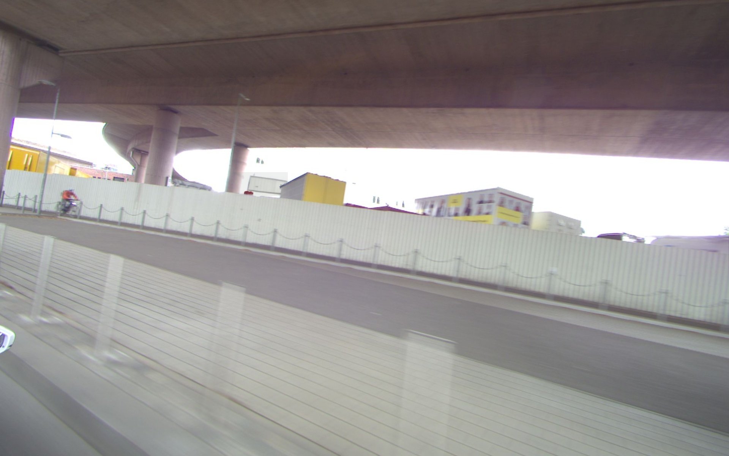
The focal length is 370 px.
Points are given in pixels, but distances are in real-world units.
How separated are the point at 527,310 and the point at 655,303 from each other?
800 centimetres

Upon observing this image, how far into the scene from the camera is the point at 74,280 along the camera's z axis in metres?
6.86

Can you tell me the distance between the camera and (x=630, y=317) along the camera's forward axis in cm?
1105

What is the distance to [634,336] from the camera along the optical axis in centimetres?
857

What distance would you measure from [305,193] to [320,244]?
170 inches

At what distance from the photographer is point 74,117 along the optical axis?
44.0 m

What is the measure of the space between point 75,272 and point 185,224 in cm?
1508

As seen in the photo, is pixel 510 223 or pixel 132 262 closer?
pixel 132 262

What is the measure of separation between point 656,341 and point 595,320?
1.73 m

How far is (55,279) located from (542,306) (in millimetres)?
11869

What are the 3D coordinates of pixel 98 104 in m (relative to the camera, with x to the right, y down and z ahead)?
(-25.95, -12.51, 36.35)

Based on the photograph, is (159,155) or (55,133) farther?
(159,155)

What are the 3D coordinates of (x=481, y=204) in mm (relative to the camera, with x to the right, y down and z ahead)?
(5723, -1630, 18596)

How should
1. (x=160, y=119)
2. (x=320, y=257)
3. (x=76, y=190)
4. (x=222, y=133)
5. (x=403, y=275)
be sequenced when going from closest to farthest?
(x=403, y=275)
(x=320, y=257)
(x=76, y=190)
(x=160, y=119)
(x=222, y=133)

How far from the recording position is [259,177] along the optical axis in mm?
74229

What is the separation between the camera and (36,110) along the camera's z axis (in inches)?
1733

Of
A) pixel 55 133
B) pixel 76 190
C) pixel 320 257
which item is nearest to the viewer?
pixel 320 257

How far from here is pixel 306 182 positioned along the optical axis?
72.0 ft

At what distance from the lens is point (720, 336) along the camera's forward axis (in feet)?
33.9

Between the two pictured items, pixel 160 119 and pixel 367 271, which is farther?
pixel 160 119

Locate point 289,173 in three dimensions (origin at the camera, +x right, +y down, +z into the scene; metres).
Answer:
(-15.04, -12.37, 73.80)

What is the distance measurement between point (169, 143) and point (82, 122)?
75.4 ft

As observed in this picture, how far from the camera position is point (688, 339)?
9169 mm
